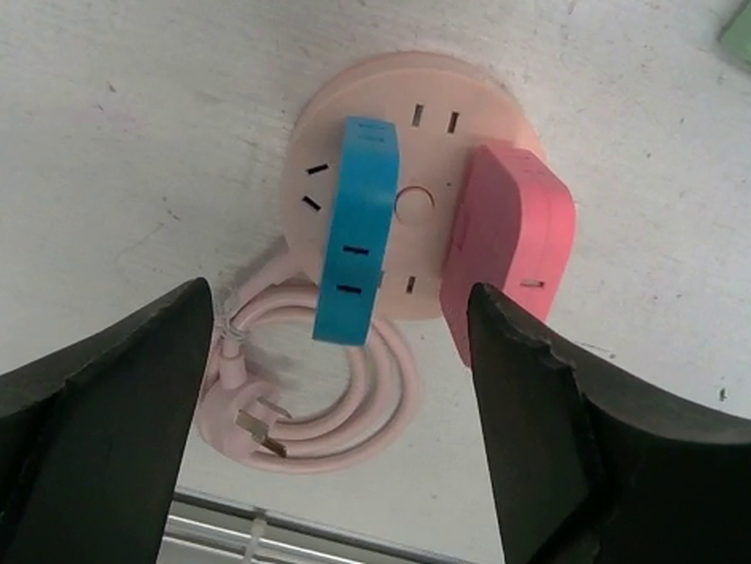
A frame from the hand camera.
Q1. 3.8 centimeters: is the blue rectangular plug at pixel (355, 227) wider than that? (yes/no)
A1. No

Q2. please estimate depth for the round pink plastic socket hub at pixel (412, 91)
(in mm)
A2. ~213 millimeters

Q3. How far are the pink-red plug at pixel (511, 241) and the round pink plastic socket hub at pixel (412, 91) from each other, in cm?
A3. ~6.7 centimeters

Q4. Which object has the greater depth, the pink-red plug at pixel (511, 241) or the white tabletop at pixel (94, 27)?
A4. The white tabletop

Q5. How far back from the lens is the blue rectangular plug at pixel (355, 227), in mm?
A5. ~171 millimeters

